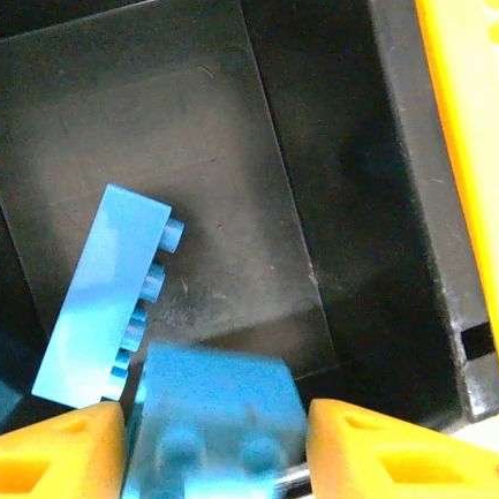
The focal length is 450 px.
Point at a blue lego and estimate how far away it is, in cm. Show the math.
Position in the image: (100, 325)
Opposite edges: (70, 404), (148, 198)
Apparent span = √((148 - 70)² + (404 - 198)²) = 220 px
Real span ≈ 6.2 cm
Depth = focal length · real span / apparent span = 450 · 6.2 / 220 = 12.7 cm
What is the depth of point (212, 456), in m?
0.08
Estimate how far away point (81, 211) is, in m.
0.15
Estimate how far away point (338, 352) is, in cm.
16.7
